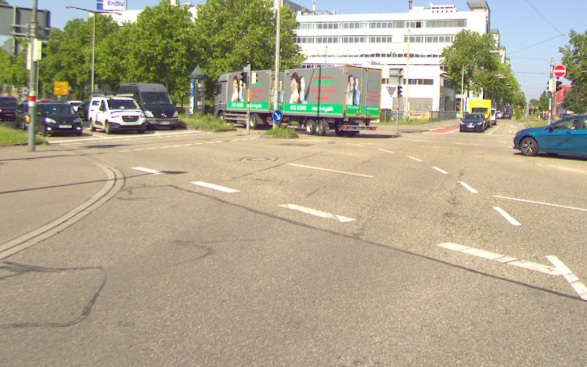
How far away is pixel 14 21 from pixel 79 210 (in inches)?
437

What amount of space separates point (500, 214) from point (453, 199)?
134cm

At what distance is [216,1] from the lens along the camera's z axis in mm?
66254

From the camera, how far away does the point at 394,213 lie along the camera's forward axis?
8.19 m

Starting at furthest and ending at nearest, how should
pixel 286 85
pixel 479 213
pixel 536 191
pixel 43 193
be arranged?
pixel 286 85 → pixel 536 191 → pixel 43 193 → pixel 479 213

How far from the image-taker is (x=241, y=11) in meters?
64.1

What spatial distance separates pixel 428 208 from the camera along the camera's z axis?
8.50 meters

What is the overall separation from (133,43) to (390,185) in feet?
188

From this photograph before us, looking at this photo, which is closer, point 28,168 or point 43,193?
point 43,193

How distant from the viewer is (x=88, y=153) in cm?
1677

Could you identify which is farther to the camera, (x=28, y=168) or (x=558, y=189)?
(x=28, y=168)

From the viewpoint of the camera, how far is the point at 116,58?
72511 millimetres

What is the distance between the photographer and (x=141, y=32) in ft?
204

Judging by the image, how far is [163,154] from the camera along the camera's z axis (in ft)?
54.6

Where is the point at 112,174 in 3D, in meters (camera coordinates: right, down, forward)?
(-3.67, -0.19, 11.95)

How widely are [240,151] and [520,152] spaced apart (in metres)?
9.77

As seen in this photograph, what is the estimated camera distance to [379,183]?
11157 millimetres

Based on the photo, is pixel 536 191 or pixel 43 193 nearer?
pixel 43 193

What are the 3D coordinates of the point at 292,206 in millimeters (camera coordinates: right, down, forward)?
(-11, 320, 8769)

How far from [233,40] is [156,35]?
28.4 ft

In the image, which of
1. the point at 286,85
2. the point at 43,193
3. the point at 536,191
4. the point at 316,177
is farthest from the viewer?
the point at 286,85

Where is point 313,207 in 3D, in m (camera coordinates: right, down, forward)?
(0.30, 0.33, 8.59)

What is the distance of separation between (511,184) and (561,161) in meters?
6.48
